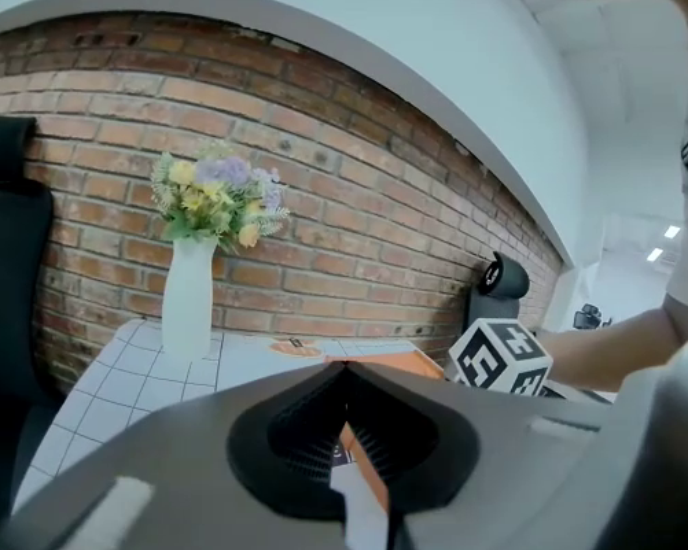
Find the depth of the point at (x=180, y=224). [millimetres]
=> about 239 millimetres
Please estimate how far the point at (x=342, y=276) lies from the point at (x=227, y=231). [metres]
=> about 0.308 metres
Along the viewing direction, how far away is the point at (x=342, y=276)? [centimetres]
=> about 53.8 centimetres
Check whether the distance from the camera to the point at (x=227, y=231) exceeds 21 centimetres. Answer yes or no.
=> yes
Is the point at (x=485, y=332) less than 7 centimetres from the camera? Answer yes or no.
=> no
